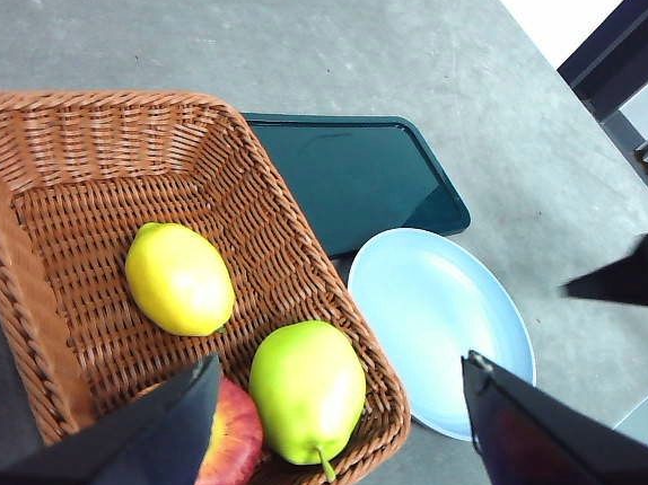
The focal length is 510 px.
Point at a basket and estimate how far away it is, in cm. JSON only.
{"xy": [42, 322], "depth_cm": 26.2}
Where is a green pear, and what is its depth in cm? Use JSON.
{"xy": [306, 387], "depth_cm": 28.2}
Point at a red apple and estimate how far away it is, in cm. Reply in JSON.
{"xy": [229, 450], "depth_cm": 25.9}
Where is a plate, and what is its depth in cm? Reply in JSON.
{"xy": [436, 322], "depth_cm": 47.9}
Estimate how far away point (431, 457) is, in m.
0.40
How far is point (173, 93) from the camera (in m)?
0.38
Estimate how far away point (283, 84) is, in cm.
55.1
